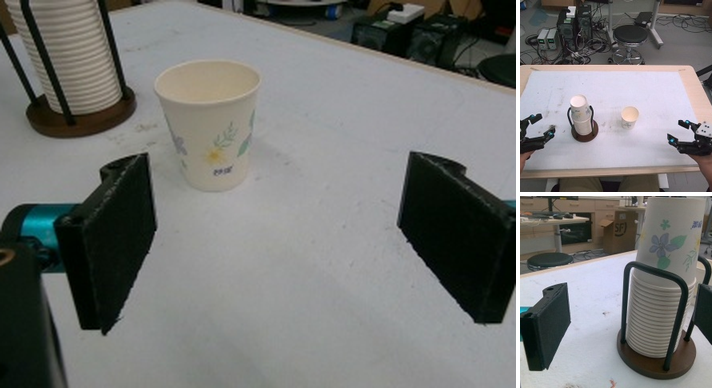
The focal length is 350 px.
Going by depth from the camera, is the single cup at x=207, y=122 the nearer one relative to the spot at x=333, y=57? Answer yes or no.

yes

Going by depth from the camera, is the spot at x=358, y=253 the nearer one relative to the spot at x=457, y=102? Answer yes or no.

yes

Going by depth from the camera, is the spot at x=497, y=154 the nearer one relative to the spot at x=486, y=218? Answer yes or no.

no

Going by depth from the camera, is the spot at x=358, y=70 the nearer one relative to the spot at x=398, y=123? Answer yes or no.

no

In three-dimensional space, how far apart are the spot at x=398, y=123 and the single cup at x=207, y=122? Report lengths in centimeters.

21.7

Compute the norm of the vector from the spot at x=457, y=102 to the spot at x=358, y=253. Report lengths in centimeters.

26.1

